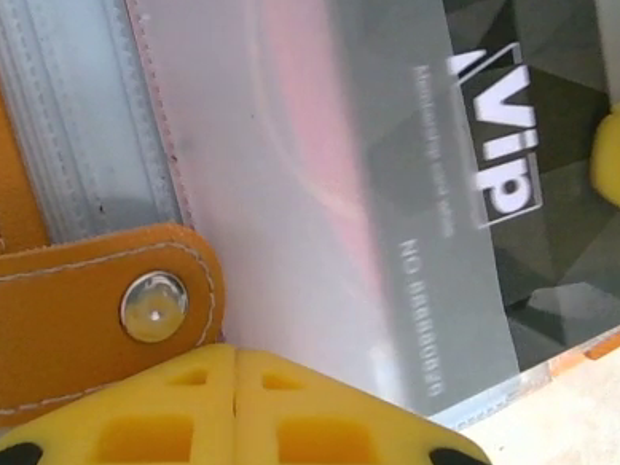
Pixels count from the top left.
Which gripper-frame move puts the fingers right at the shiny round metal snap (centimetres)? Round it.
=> left by 1 / up by 2 / back by 1
